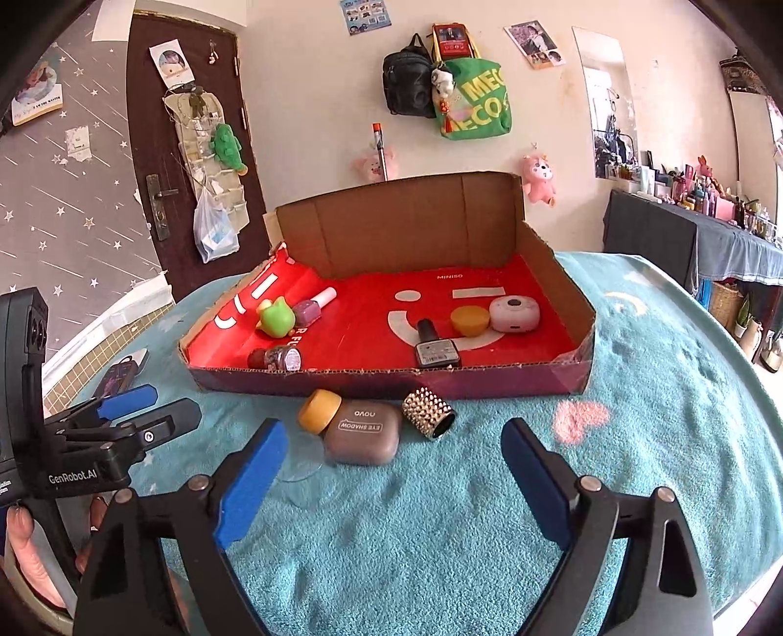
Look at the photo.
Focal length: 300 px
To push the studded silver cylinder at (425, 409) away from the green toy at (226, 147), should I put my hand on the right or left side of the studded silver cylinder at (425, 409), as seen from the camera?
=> left
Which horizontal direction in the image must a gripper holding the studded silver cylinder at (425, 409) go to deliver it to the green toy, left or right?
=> left
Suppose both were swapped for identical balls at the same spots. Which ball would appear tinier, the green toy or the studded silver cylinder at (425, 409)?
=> the green toy
